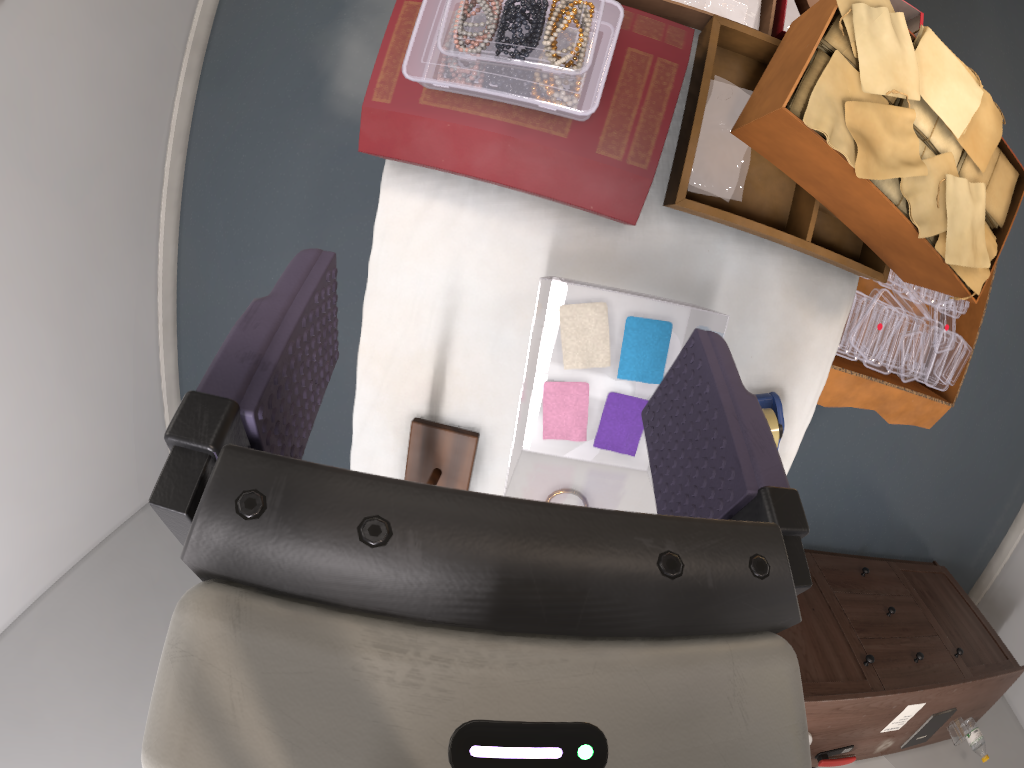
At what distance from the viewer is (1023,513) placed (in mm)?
1423

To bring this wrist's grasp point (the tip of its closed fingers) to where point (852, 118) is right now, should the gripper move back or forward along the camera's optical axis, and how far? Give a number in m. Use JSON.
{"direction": "forward", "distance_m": 0.203}

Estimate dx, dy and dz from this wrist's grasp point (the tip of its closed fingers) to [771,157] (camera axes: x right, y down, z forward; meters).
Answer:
(0.317, -0.264, 0.354)

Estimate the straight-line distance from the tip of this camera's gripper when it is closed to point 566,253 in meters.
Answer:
0.553

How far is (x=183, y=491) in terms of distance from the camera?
62 millimetres

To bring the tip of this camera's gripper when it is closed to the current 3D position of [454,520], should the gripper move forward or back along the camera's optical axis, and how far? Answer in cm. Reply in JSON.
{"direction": "back", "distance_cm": 6.7}

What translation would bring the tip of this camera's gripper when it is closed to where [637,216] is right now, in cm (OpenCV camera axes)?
(14.7, -18.3, 39.6)

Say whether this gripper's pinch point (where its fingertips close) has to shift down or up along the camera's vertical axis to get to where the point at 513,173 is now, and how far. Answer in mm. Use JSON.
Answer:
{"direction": "up", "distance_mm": 233}

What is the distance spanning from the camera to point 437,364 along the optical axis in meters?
0.728

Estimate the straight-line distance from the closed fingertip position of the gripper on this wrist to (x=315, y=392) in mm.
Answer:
53

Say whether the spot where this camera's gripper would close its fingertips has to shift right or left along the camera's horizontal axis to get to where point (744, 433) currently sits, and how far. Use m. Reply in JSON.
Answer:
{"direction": "right", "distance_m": 0.053}

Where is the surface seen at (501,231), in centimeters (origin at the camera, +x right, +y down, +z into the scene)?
(-1.5, -21.3, 65.1)

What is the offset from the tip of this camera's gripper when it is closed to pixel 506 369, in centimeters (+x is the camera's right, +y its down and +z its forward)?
(-0.7, -1.0, 58.8)

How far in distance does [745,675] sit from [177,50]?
2.008m

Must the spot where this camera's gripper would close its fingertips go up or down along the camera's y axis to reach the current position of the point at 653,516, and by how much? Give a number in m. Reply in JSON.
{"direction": "down", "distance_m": 0.033}

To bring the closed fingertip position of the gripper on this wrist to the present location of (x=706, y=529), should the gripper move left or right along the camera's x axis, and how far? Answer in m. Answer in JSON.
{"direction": "right", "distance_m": 0.033}

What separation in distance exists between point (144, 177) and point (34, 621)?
155.5cm

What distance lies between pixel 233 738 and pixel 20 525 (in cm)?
180.0

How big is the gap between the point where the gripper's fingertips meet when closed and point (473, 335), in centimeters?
58.1

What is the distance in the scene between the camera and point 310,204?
1.408 meters
